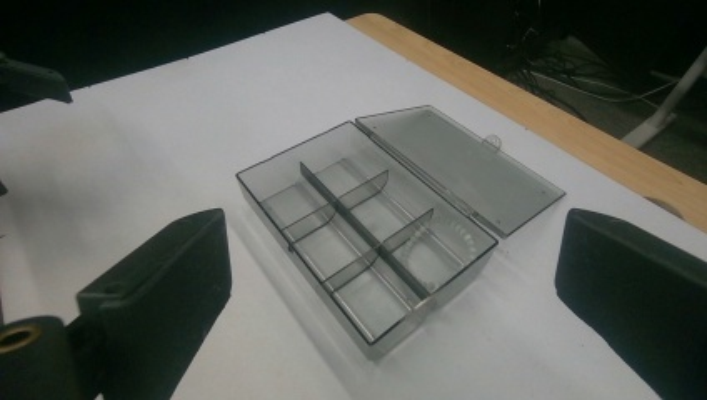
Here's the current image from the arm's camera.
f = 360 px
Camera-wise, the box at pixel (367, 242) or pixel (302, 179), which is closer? The box at pixel (367, 242).
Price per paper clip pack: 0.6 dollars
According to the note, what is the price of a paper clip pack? A paper clip pack costs 0.6 dollars.
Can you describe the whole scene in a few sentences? A see-through grey plastic box with dividers sits open on a white surface, with its lid folded back. A ring of pale beads lies in one of its compartments. Two dark gripper fingers reach in from the sides, and the background is dark with a strip of light wood and some cables.
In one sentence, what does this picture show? A robot gripper's view of an open, transparent compartment box on a white tabletop.
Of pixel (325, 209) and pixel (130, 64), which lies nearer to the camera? Pixel (325, 209).
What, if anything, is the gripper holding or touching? Nothing
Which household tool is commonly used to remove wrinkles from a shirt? An iron
